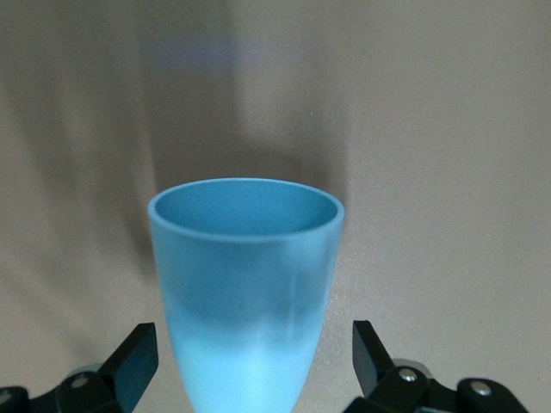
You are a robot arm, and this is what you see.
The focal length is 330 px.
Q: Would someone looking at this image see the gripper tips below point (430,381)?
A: No
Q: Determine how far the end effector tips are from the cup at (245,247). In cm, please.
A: About 7.4 cm
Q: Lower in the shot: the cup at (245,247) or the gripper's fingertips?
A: The gripper's fingertips
